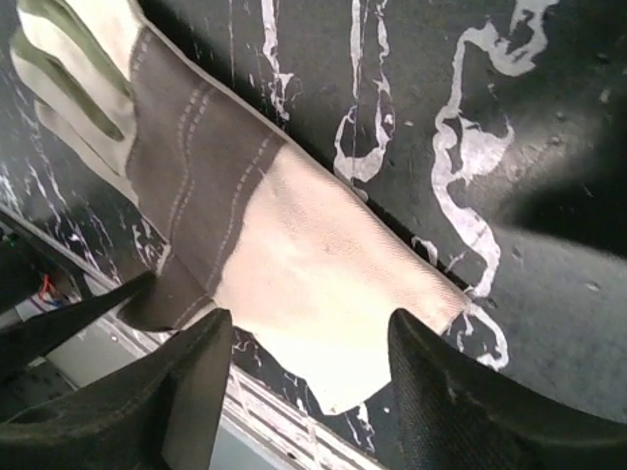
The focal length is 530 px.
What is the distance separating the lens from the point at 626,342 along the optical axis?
0.482 feet

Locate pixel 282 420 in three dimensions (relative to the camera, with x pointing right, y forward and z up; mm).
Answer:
(-20, 345, -122)

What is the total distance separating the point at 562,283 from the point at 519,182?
1.30 inches

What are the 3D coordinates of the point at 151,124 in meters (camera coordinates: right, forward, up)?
(-0.071, 0.234, 0.048)

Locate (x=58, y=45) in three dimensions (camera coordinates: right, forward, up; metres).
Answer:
(-0.122, 0.256, 0.091)

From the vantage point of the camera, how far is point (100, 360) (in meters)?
0.60

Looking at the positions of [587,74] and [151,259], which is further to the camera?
[151,259]

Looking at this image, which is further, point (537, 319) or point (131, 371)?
point (537, 319)

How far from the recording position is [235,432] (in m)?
0.41

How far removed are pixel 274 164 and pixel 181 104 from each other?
0.162 feet

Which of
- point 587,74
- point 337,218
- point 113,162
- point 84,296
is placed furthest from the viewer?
point 84,296

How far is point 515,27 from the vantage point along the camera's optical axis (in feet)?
0.41

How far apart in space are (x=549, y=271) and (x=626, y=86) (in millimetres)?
57

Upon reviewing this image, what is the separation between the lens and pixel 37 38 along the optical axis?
0.27 meters

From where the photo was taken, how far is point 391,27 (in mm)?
147

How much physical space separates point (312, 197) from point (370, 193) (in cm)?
2.3

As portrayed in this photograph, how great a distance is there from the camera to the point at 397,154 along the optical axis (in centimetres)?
16.8

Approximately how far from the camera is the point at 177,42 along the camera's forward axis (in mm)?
214

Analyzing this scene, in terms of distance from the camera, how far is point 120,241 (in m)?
0.37

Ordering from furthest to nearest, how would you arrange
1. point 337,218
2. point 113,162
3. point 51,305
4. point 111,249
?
point 51,305
point 111,249
point 113,162
point 337,218

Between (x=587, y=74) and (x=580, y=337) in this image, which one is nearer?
(x=587, y=74)

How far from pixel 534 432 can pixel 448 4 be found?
10.8 centimetres

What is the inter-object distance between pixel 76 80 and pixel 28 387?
6.18 inches
